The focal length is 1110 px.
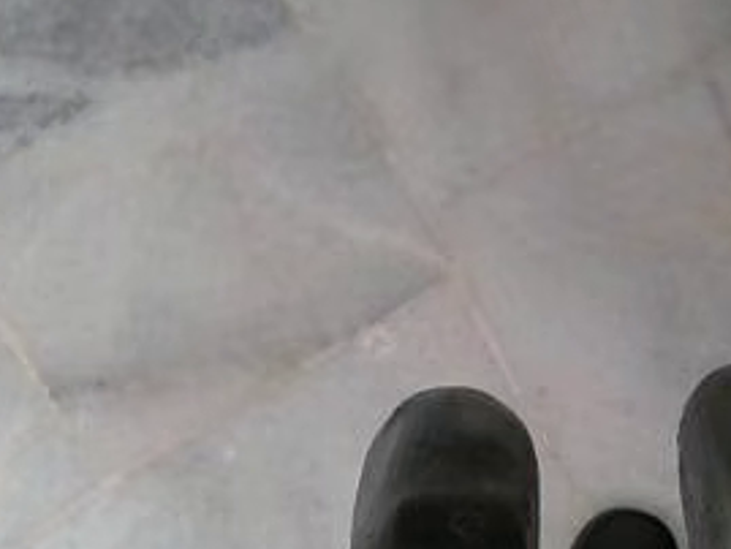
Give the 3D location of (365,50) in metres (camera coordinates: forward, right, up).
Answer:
(0.704, 0.002, 0.136)

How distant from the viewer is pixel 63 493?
2.287 ft

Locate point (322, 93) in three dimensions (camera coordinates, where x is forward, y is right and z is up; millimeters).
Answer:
(705, -24, 109)

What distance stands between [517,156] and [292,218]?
0.14 m

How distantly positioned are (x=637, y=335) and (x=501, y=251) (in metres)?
0.10

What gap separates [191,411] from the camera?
69.1cm

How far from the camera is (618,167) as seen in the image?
67.5 cm

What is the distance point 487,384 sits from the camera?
26.25 inches

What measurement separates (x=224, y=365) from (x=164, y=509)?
94mm

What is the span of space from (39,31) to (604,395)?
414 mm

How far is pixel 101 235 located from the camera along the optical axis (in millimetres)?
714

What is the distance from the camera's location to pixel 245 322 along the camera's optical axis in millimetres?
693

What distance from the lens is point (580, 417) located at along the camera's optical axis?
658mm

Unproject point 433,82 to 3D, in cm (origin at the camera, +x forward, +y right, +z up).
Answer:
(69.5, 4.3, 11.6)

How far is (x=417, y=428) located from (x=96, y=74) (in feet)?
2.18

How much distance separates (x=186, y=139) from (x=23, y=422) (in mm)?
199

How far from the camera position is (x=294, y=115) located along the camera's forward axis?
705 millimetres

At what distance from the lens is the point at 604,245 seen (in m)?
0.67
